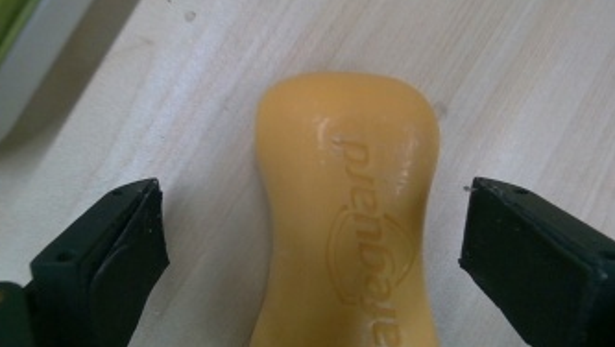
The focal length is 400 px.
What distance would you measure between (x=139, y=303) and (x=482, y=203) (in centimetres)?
7.7

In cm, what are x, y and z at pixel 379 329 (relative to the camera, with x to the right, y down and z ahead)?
(1.6, 3.5, 9.2)

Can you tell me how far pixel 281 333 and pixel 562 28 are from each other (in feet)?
0.46

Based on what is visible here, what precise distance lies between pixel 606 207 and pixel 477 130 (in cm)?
5.5

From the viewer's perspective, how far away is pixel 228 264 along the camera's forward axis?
0.12 metres

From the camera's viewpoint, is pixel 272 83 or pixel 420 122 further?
pixel 272 83

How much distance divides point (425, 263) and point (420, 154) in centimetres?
4.9

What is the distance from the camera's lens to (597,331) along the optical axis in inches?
2.61

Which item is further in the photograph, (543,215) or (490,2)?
(490,2)

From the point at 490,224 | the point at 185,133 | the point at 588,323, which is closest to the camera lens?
the point at 588,323

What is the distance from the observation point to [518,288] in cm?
8.1

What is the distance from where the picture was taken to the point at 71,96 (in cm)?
10.9

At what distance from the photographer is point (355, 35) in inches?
5.15

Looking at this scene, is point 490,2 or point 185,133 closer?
point 185,133

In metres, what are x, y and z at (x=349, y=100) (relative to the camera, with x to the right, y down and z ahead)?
(0.010, -0.017, 0.095)

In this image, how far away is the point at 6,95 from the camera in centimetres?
8.7

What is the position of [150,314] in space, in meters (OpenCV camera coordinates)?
(-0.045, 0.041, 0.111)

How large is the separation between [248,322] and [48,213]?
65mm

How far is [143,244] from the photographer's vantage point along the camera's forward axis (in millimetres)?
81

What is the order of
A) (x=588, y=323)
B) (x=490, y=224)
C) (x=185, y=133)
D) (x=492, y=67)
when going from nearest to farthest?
(x=588, y=323)
(x=490, y=224)
(x=185, y=133)
(x=492, y=67)

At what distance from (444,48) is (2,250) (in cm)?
14.7

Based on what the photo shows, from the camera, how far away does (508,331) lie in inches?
5.37

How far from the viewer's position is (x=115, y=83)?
4.42 inches
